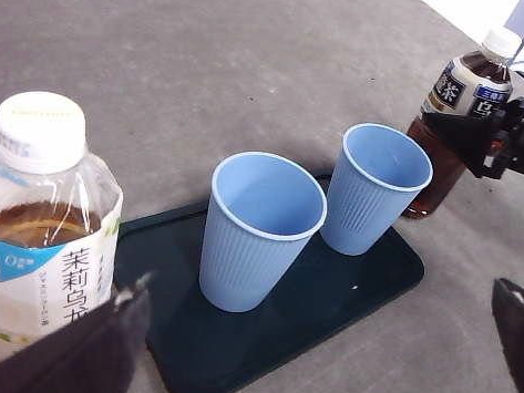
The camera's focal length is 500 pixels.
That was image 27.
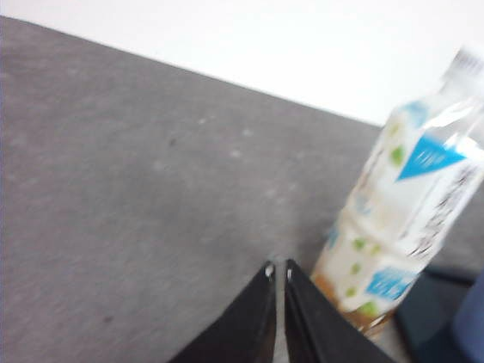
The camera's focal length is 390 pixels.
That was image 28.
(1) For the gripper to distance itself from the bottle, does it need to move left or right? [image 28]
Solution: left
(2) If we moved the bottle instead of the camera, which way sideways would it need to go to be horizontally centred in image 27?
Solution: right
